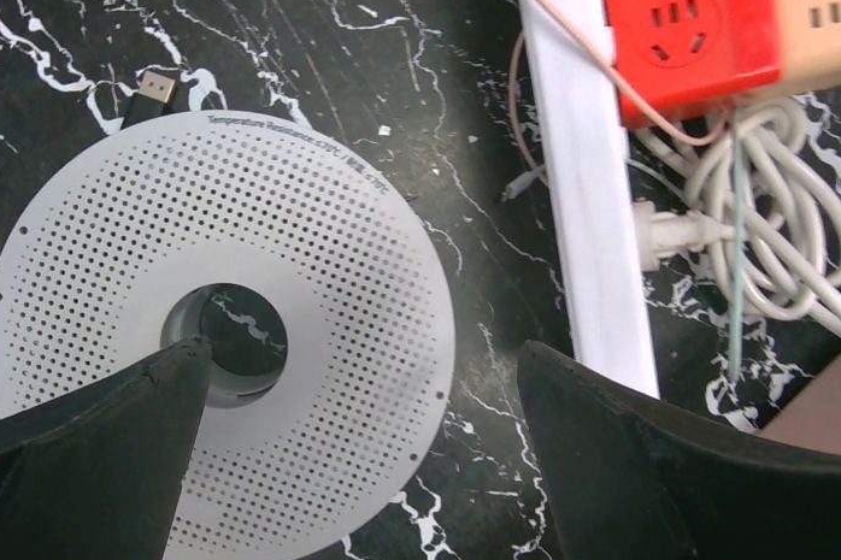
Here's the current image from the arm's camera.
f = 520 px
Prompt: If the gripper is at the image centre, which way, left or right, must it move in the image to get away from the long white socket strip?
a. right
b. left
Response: b

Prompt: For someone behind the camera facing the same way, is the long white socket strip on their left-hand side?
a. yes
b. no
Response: b

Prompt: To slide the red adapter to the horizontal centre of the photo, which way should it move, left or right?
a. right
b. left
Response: b

